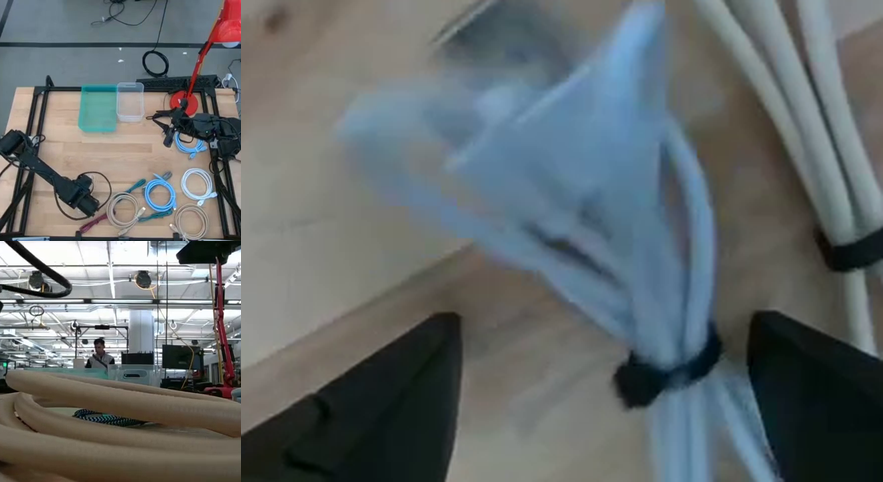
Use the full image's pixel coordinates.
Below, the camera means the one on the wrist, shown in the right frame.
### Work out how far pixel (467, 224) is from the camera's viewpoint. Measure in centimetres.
Roughly 10.7 centimetres

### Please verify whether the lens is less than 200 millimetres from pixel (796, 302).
Yes

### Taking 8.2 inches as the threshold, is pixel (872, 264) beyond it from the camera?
No

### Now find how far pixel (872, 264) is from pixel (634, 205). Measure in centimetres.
Roughly 4.0 centimetres

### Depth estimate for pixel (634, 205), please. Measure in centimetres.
Roughly 10.4 centimetres

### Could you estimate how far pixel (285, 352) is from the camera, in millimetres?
Roughly 121 millimetres

